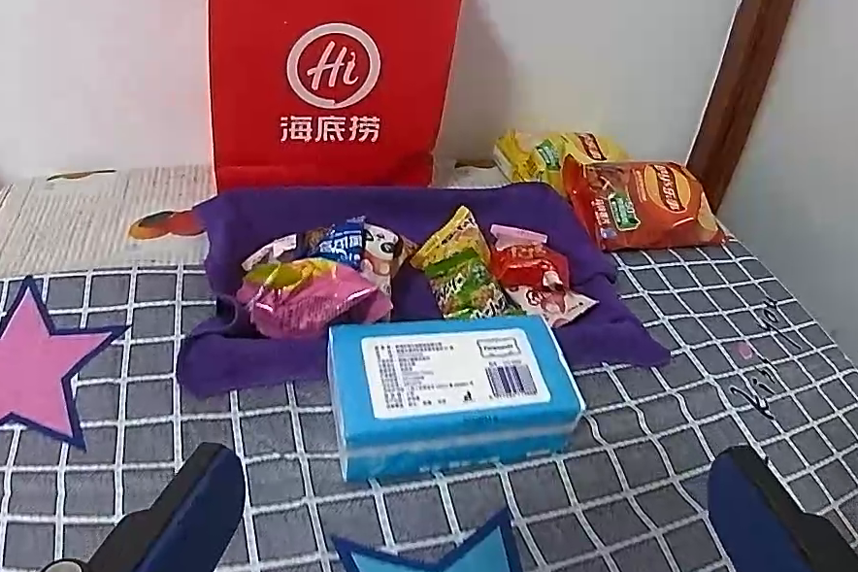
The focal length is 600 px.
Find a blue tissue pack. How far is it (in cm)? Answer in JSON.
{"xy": [424, 396], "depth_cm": 35.8}
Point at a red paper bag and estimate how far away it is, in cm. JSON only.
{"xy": [332, 23], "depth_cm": 47.1}
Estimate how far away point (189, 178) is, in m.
0.600
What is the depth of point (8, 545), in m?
0.255
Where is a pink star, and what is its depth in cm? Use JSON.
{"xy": [19, 370], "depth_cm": 35.7}
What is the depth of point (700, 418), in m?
0.457
